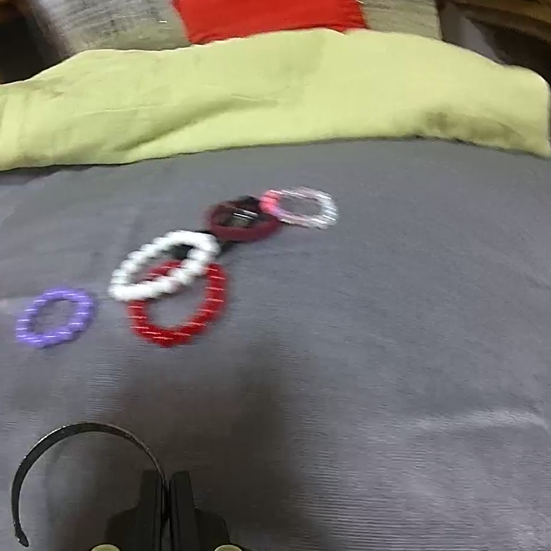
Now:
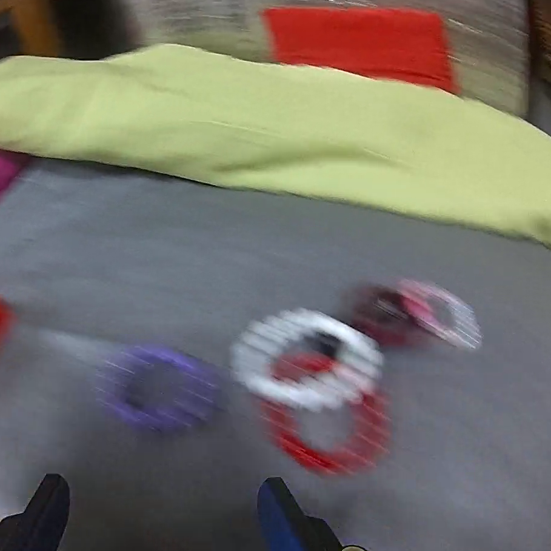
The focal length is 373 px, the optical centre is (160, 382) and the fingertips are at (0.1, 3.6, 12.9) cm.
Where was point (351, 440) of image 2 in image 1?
[194, 314]
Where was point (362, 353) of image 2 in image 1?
[201, 246]
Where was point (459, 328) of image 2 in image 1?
[313, 212]
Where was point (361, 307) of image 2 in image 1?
[219, 217]
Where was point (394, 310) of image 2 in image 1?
[244, 211]
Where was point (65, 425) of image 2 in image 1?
out of view
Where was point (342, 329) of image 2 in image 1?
[194, 236]
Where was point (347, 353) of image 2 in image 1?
[194, 252]
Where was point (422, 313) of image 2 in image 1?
[275, 209]
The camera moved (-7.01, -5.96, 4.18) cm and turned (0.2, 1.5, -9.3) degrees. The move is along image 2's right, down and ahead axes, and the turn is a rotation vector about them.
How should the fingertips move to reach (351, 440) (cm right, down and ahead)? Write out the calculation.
Same point in image 1: (194, 314)
Lens distortion: too large to triangulate
Depth ≈ 16.1 cm
Right of the camera ≈ 9.1 cm
Down from the camera ≈ 2.8 cm
From the fingertips = (right, down, depth) - fingertips = (9.1, 2.8, 16.1) - (0.1, 3.6, 12.9) = (9.0, -0.8, 3.2) cm
Between the fingers? no
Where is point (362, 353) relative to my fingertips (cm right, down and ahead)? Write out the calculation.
Same point in image 1: (201, 246)
Lens distortion: too large to triangulate
Depth ≈ 17.0 cm
Right of the camera ≈ 10.3 cm
Down from the camera ≈ -1.5 cm
From the fingertips = (right, down, depth) - fingertips = (10.3, -1.5, 17.0) - (0.1, 3.6, 12.9) = (10.2, -5.1, 4.1) cm
Between the fingers? no
